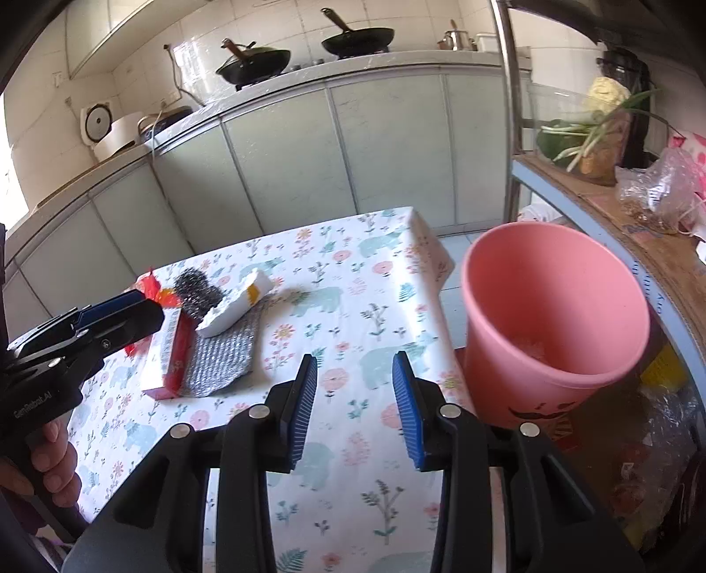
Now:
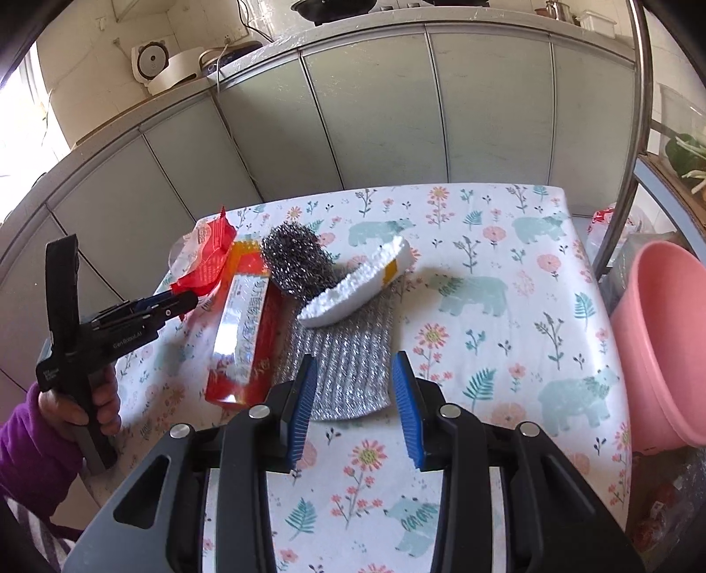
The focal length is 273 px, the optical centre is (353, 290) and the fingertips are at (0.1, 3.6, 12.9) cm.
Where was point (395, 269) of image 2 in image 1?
[257, 291]
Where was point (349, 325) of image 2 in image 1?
[230, 332]
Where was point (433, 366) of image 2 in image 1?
[282, 351]
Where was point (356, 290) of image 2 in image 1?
[228, 306]
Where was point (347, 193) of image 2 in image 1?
[241, 245]
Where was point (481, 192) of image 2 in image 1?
[337, 226]
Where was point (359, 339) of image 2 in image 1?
[235, 339]
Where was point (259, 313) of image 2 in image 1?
[174, 331]
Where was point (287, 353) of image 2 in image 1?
[193, 356]
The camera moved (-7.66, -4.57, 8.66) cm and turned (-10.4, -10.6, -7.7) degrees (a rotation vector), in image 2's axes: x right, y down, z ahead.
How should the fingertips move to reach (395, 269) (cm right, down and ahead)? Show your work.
Match in image 1: (257, 291)
Lens distortion: too large to triangulate
Depth ≈ 19.9 cm
Right of the camera = (x - centre x) · depth / focal length = (395 - 353) · 19.9 / 273 = 3.1 cm
Down from the camera = (y - centre y) · depth / focal length = (269 - 290) · 19.9 / 273 = -1.5 cm
From the fingertips = (right, down, depth) - fingertips = (3.1, -1.5, 19.9) - (0.1, 3.6, 12.9) = (3.0, -5.1, 7.0) cm
Would the fingertips close on that exact spot? no
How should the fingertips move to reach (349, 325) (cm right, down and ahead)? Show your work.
Match in image 1: (230, 332)
Lens distortion: too large to triangulate
Depth ≈ 19.8 cm
Right of the camera = (x - centre x) · depth / focal length = (349 - 353) · 19.8 / 273 = -0.3 cm
Down from the camera = (y - centre y) · depth / focal length = (325 - 290) · 19.8 / 273 = 2.5 cm
From the fingertips = (right, down, depth) - fingertips = (-0.3, 2.5, 19.8) - (0.1, 3.6, 12.9) = (-0.4, -1.1, 6.9) cm
Would the fingertips close on that exact spot? no
